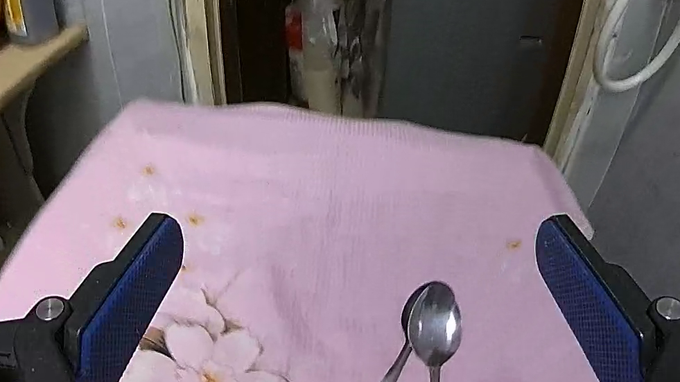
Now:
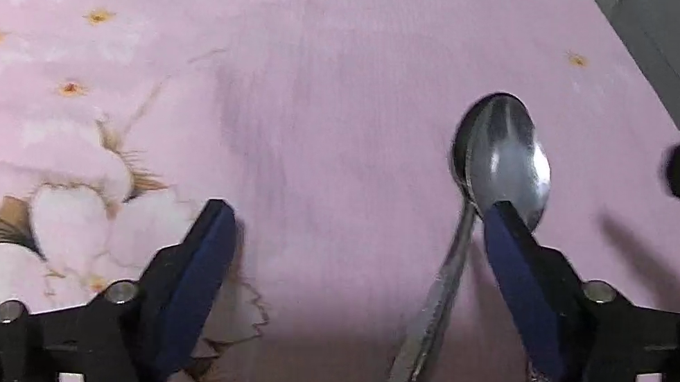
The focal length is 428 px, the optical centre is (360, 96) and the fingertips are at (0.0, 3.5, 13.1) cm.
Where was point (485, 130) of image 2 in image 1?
[422, 303]
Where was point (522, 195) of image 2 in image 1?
[435, 341]
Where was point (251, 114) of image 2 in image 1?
[291, 293]
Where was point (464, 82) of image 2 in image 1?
[422, 269]
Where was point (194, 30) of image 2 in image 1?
[257, 236]
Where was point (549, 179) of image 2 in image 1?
[457, 333]
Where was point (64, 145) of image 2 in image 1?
[183, 301]
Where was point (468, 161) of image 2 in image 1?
[409, 321]
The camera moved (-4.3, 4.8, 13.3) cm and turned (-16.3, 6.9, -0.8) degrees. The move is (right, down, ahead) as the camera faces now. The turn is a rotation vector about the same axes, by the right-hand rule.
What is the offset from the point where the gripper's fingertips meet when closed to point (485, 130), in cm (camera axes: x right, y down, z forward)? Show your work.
Match in image 1: (422, 303)
Lens distortion: large, but it mostly cancels out here
Without the rotation = (422, 303) rotated by (16.3, -6.9, 0.8) degrees = (365, 167)
Shift in x = 365 − 485 = -120 px
Pixels from centre = 365 − 360 = 5 px
Depth = (focal length × move right − pixels from centre × move ahead) ÷ shift = (428 × (-4.3) − 5 × 13.3) ÷ (-120) = (-1840.4 − 66.5) ÷ (-120) = -1906.9 ÷ (-120) = 15.9 cm
Right of the camera ≈ 4.8 cm
Down from the camera ≈ 1.3 cm
From the fingertips = (right, down, depth) − fingertips = (4.8, 1.3, 15.9) − (0.0, 3.5, 13.1) = (4.8, -2.2, 2.8) cm
Between the fingers? no
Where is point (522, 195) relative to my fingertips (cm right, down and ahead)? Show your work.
Match in image 1: (435, 341)
Lens distortion: large, but it mostly cancels out here
Without the rotation = (435, 341) rotated by (16.3, -6.9, 0.8) degrees = (375, 197)
Shift in x = 375 − 522 = -147 px
Pixels from centre = 375 − 360 = 15 px
Depth = (focal length × move right − pixels from centre × move ahead) ÷ shift = (428 × (-4.3) − 15 × 13.3) ÷ (-147) = (-1840.4 − 199.5) ÷ (-147) = -2039.9 ÷ (-147) = 13.9 cm
Right of the camera ≈ 5.7 cm
Down from the camera ≈ 3.4 cm
From the fingertips = (right, down, depth) − fingertips = (5.7, 3.4, 13.9) − (0.0, 3.5, 13.1) = (5.7, -0.1, 0.8) cm
Between the fingers? no
